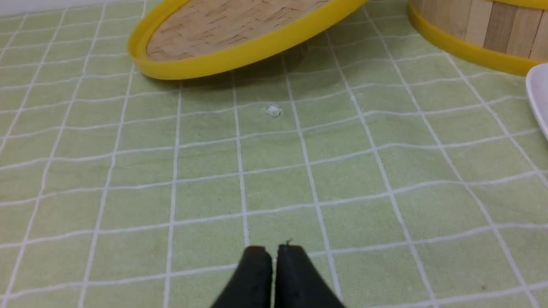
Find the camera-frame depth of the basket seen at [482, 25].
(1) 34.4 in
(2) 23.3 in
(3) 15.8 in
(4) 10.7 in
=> (3)
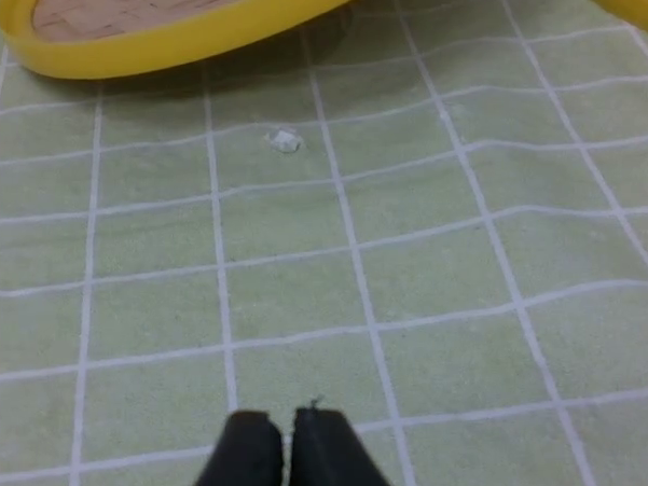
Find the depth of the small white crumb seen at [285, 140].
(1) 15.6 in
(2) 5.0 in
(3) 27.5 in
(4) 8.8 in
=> (1)
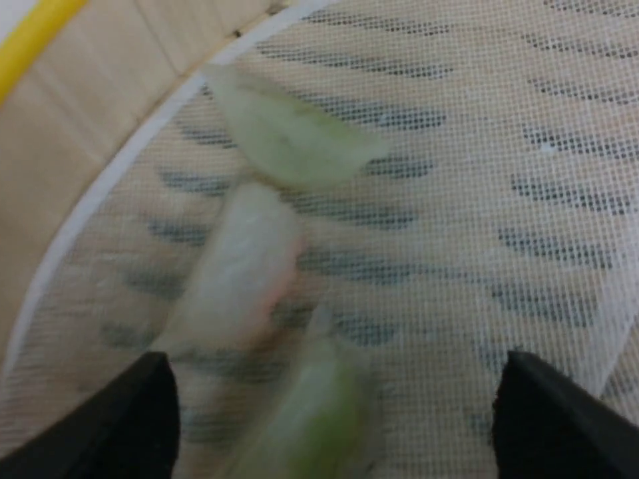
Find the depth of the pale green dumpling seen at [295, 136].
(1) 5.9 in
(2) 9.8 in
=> (1)
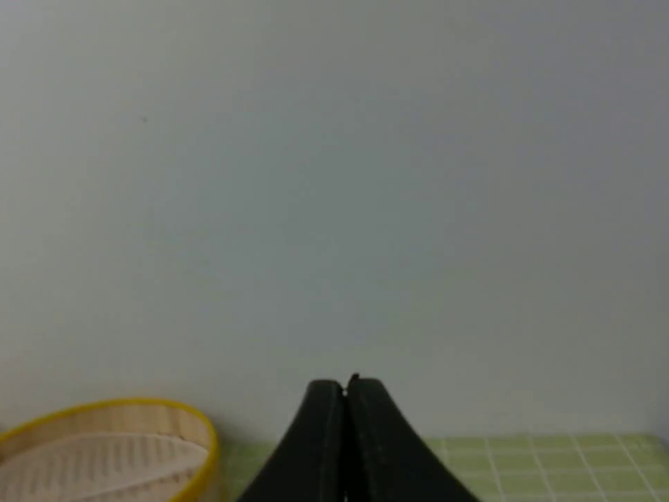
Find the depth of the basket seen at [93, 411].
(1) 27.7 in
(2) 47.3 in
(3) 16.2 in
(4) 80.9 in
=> (1)
